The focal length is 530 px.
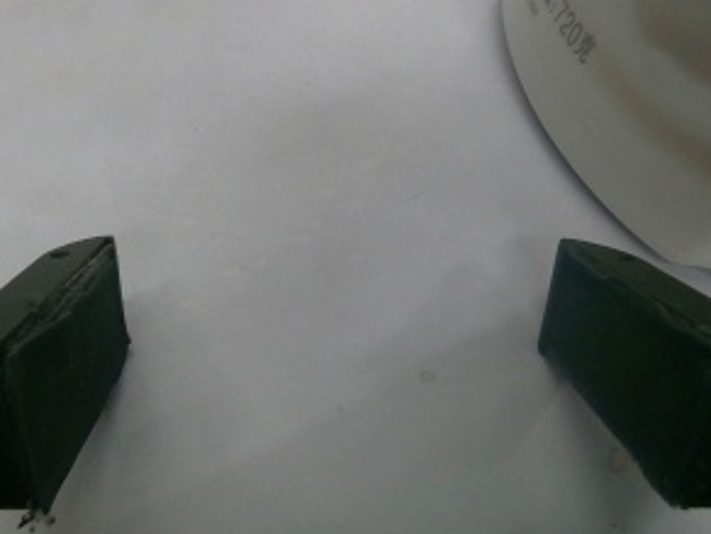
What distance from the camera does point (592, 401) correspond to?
0.085 m

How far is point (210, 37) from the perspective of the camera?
5.33 inches

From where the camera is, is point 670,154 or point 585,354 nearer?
point 585,354

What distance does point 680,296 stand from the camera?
0.075 metres

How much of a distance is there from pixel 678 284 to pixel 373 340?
5.1 cm

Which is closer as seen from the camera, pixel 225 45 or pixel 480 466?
pixel 480 466

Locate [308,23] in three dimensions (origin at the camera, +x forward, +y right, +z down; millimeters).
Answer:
(141, -13, -65)

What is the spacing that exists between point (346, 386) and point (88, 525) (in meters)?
0.051

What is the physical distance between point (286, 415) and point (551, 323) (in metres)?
0.051

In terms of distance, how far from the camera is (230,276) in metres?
0.107

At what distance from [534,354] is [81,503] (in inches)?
3.47

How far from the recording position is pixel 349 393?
0.100m

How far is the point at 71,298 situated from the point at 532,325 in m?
0.085

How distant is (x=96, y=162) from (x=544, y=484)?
11.4 centimetres

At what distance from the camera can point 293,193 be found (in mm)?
117

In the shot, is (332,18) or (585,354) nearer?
(585,354)

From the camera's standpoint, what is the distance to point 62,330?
68mm

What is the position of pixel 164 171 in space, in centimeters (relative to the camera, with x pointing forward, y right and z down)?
(11.6, -4.4, -2.2)

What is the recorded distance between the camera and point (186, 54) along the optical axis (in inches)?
5.20

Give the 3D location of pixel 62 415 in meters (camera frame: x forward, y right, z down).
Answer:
(0.068, -0.040, 0.020)

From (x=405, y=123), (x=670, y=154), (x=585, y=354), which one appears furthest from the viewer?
(x=405, y=123)

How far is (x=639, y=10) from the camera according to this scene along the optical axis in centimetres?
10.3

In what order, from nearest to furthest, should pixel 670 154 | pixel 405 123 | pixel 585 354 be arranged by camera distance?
pixel 585 354
pixel 670 154
pixel 405 123
